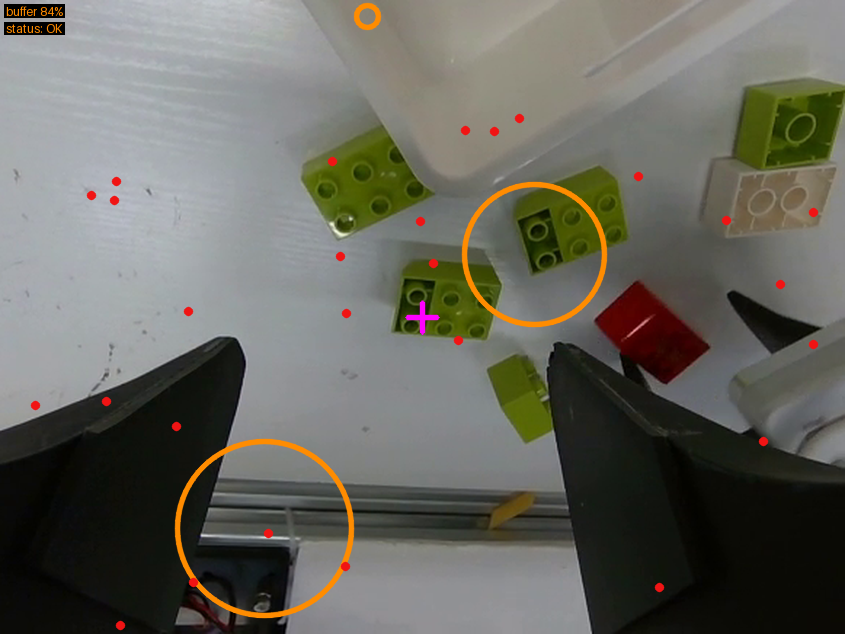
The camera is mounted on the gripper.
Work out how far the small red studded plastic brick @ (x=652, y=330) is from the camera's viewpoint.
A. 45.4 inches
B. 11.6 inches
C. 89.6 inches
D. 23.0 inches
B. 11.6 inches
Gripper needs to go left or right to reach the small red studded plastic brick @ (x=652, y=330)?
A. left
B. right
B. right
